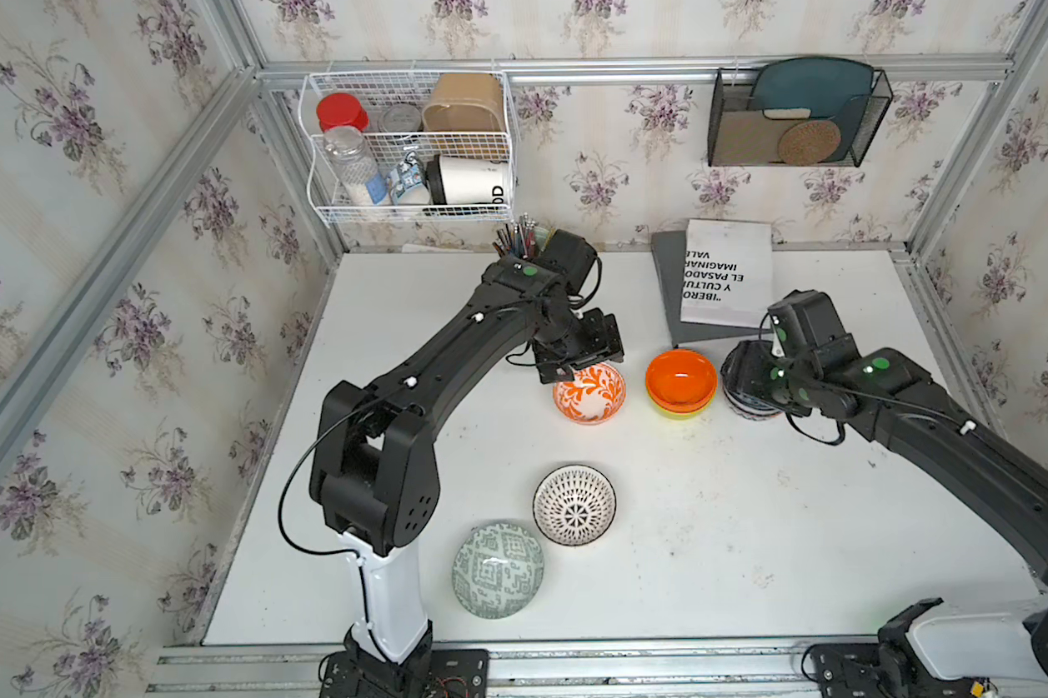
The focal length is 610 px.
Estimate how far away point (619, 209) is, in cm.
121.2
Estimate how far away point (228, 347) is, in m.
0.928
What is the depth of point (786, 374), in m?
0.689
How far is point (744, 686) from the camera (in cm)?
75.0
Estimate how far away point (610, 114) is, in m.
1.062
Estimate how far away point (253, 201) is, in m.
0.982
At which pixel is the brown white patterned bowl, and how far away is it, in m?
(574, 505), 0.877 m
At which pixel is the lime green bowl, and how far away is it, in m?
(673, 416), 0.977 m
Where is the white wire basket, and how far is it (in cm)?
(388, 147), 95.5 cm
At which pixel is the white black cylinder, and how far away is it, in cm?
(451, 180), 93.8 cm
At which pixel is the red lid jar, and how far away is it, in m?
(336, 110), 0.927 m
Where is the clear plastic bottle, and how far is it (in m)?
(350, 157), 0.868 m
